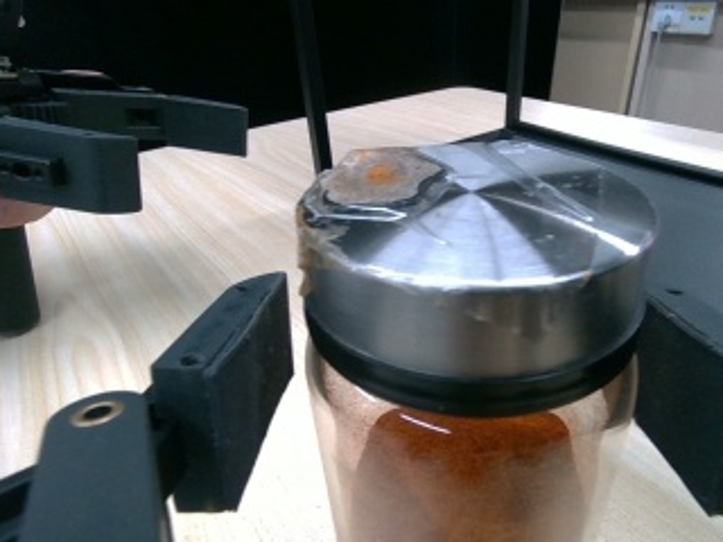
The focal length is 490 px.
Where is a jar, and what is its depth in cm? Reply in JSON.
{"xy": [475, 242], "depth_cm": 6.7}
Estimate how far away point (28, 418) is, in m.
0.202
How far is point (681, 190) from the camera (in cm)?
37.4
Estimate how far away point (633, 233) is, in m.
0.069
